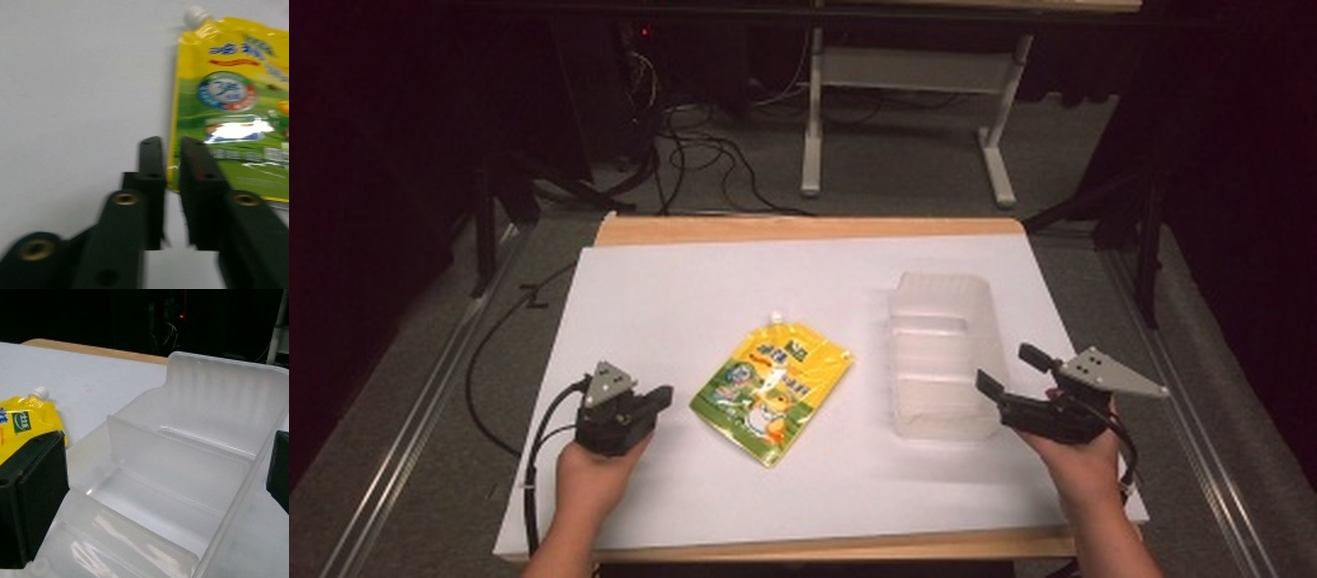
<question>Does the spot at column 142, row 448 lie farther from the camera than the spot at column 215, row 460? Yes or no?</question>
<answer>yes</answer>
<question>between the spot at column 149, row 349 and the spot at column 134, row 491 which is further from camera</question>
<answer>the spot at column 149, row 349</answer>
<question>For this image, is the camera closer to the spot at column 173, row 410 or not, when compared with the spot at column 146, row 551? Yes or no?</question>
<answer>no</answer>
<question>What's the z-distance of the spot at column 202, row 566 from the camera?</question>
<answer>10.2 cm</answer>
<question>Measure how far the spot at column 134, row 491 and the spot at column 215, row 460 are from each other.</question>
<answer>8.7 cm</answer>
